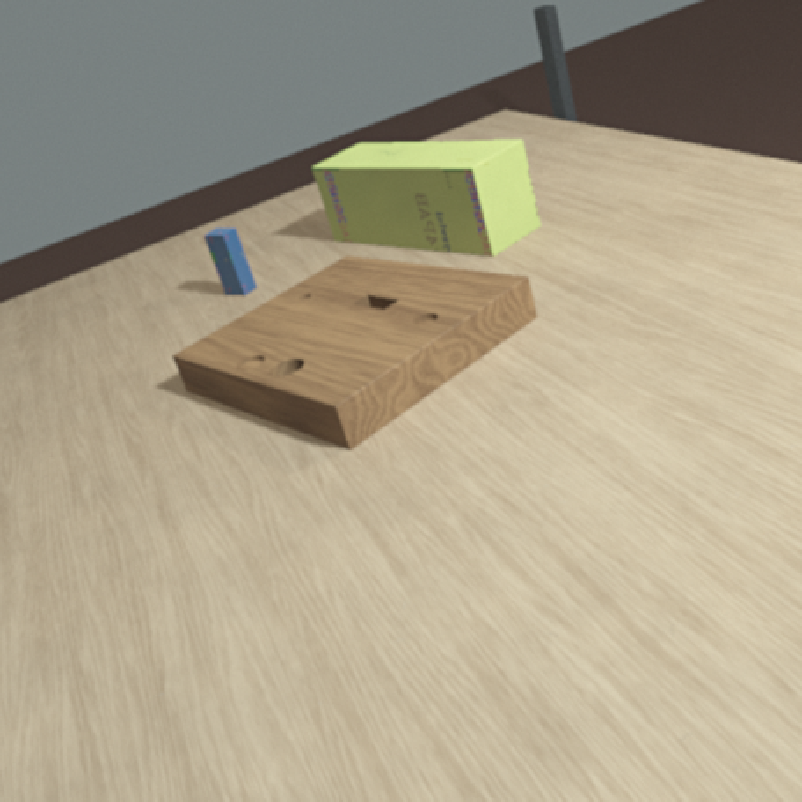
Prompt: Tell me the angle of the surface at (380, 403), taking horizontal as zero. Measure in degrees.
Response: Around 90 deg

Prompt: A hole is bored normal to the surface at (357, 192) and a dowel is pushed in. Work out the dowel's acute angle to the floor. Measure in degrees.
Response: Around 0 deg

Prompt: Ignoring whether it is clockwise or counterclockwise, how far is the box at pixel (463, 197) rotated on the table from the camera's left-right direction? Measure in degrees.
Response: Around 46 deg

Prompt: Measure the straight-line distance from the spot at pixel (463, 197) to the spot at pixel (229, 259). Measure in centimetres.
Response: Around 23.8 cm

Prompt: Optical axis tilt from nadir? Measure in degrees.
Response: Around 63 deg

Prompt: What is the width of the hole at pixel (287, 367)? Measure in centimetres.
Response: Around 2.6 cm

